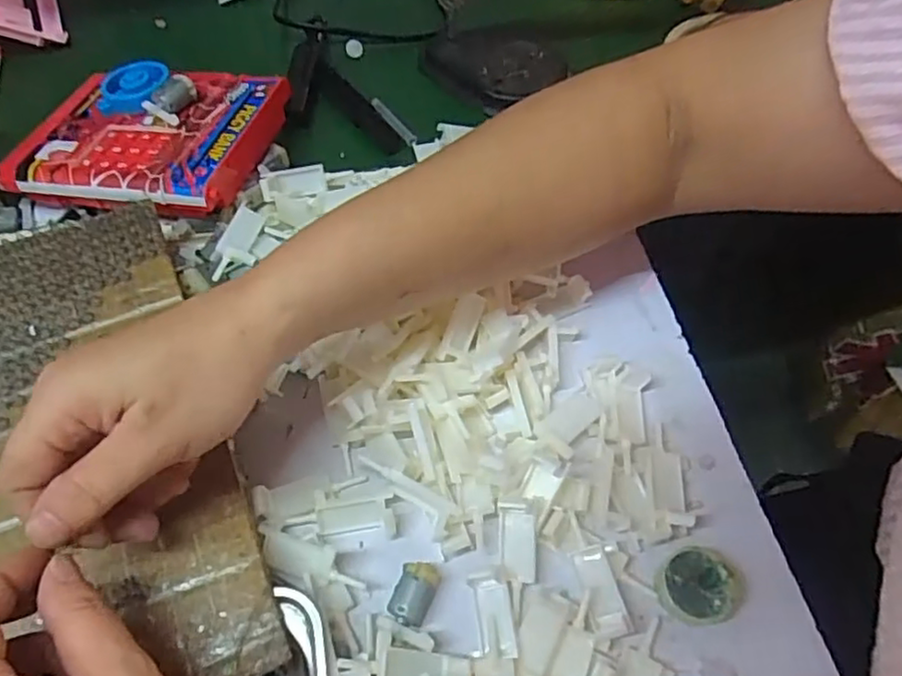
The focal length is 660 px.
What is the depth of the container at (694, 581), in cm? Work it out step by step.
Edge pixels: (656, 585), (742, 585)
Real size ≈ 4.1 cm
Apparent size = 742 − 656 = 86 px
Depth = focal length × real size ÷ apparent size = 660 × 4.1 ÷ 86 = 31.5 cm
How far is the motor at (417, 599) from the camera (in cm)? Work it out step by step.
Edge pixels: (427, 562), (401, 624)
Real size ≈ 3.3 cm
Apparent size = √((427 − 401)² + (624 − 562)²) = 67 px
Depth = focal length × real size ÷ apparent size = 660 × 3.3 ÷ 67 = 32.5 cm
